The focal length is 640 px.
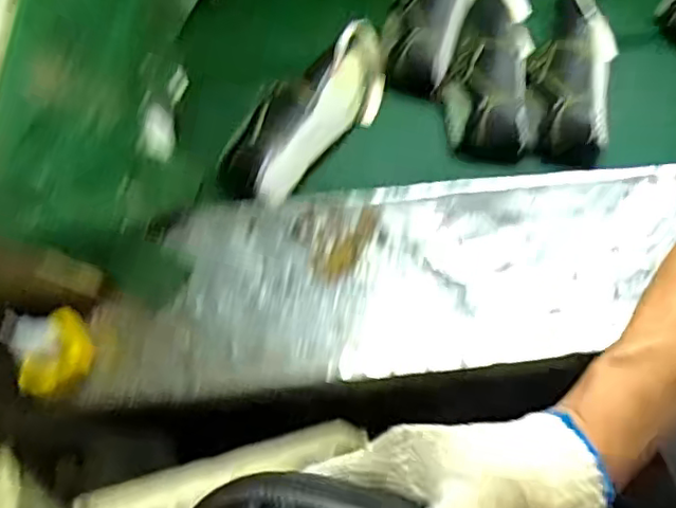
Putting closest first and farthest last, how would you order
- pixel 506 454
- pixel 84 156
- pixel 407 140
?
1. pixel 506 454
2. pixel 84 156
3. pixel 407 140

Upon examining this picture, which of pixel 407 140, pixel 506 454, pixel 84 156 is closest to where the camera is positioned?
pixel 506 454

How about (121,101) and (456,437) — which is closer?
(456,437)

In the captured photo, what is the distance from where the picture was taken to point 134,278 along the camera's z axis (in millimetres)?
872

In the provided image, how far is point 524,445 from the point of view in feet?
1.01

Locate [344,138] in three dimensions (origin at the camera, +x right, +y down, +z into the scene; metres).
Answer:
(0.013, -0.173, 0.949)

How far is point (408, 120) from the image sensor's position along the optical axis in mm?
929

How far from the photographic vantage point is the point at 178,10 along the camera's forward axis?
1097 millimetres

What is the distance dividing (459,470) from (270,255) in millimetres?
605

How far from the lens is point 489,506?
26.0 cm

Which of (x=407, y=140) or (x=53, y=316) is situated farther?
(x=407, y=140)

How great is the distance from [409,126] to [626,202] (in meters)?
0.32

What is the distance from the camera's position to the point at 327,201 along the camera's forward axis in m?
0.86

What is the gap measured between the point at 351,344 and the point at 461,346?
0.13m

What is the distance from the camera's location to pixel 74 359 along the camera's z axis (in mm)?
814

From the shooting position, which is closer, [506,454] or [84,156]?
[506,454]

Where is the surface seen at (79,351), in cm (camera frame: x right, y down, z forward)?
(-28.7, 10.6, 81.7)

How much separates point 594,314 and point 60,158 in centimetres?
64.2

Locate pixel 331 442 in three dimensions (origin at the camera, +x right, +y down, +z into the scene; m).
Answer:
(-0.001, 0.229, 0.850)

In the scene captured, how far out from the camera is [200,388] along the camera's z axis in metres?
0.81

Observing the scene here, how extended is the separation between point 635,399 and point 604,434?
0.02 meters

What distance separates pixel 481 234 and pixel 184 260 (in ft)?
1.26

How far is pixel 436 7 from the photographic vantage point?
35.11 inches
